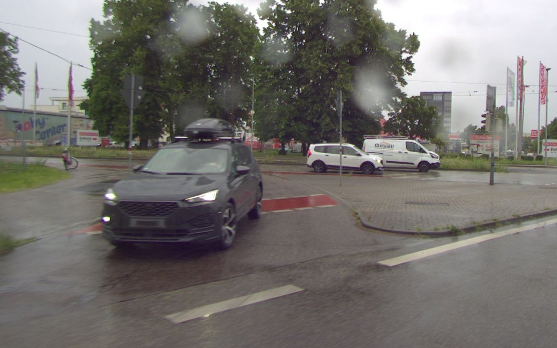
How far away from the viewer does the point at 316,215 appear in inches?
380

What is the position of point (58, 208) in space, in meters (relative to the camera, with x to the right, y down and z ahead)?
(-5.19, 0.78, 10.67)

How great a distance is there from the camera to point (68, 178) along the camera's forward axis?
1755cm

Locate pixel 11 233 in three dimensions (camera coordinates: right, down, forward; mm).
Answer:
(-4272, 914, 7313)

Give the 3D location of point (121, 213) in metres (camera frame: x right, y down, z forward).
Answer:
(-2.14, 0.51, 6.12)

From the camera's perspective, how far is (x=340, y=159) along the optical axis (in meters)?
24.0

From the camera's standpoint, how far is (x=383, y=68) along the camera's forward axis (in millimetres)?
50515

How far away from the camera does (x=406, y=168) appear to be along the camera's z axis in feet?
90.7

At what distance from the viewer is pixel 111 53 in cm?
5667

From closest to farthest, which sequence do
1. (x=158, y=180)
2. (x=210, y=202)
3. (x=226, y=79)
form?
1. (x=210, y=202)
2. (x=158, y=180)
3. (x=226, y=79)

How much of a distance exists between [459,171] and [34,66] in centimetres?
6160

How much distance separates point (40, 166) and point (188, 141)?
55.4 feet

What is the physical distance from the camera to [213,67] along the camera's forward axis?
59791mm

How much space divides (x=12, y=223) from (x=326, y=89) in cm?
4101

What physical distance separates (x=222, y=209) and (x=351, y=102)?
4859 centimetres

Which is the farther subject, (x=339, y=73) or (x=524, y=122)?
(x=339, y=73)

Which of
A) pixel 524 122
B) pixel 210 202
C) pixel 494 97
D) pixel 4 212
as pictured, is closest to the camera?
pixel 210 202

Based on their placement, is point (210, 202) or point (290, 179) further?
point (290, 179)

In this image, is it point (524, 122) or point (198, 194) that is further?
point (524, 122)

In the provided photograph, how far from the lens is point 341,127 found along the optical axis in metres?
49.2

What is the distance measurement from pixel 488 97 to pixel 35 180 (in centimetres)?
1821

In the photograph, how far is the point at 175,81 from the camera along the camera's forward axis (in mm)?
55795

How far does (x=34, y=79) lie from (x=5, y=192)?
5946cm
